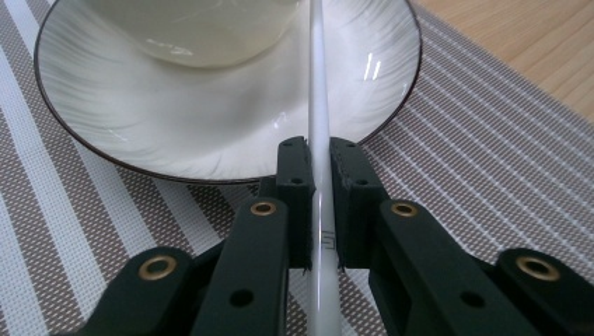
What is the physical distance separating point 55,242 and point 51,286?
1.8 centimetres

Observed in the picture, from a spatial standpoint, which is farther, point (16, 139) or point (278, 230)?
point (16, 139)

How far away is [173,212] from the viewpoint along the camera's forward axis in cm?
13.4

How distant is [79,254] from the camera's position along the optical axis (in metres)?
0.124

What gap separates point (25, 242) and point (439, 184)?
18.3cm

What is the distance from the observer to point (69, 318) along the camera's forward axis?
0.113 meters

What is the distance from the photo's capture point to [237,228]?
2.68 inches

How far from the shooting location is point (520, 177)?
0.150 m

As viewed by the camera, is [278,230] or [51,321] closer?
[278,230]

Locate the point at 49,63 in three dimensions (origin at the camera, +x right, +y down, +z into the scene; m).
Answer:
(-0.110, -0.046, 0.134)

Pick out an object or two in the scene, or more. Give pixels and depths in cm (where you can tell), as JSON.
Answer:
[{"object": "white saucer", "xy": [174, 132], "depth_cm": 14.5}, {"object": "cream cup", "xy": [203, 35], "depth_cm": 12.2}, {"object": "thin white stick", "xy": [317, 84]}]

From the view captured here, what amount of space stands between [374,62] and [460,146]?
6.3 cm

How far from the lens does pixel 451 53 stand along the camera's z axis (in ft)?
0.624

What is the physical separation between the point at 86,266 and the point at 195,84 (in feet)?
0.321

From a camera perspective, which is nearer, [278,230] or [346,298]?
[278,230]

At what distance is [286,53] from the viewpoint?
0.569 feet

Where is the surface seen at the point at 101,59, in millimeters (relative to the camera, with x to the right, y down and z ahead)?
(-103, -57, 159)

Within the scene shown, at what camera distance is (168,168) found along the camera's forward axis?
123mm
